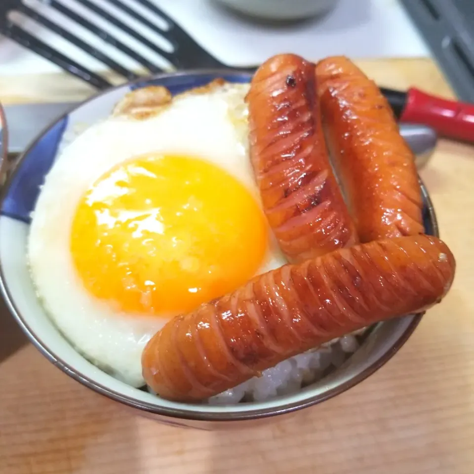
<question>Need depth of the fried egg at pixel (x=148, y=221) from the camera. Roughly is fine.</question>
<answer>189 millimeters or so.</answer>
<question>How far from the fried egg at pixel (x=148, y=221) is the scored sausage at pixel (x=295, y=314)? Roughly is fine.</question>
<answer>55 millimeters</answer>
<question>Hey, which is nearer the camera, the scored sausage at pixel (x=295, y=314) or the egg white at pixel (x=82, y=168)?</question>
<answer>The scored sausage is closer to the camera.</answer>
<question>Assess if the point at (x=447, y=42) is at a larger distance from the camera than the egg yolk at pixel (x=167, y=235). (yes/no)</question>
<answer>Yes</answer>
<question>The point at (x=170, y=120) — depth? Roughly is fine.</question>
<answer>The depth is 212 millimeters.</answer>
<question>In this picture, how far from the camera is the point at (x=467, y=324)? Roughly is fine.</question>
<answer>About 213 millimeters from the camera.</answer>
<question>What depth would a depth sensor at the camera report for the point at (x=10, y=370)? Roughly is fine.</question>
<answer>Roughly 193 millimeters from the viewpoint.</answer>
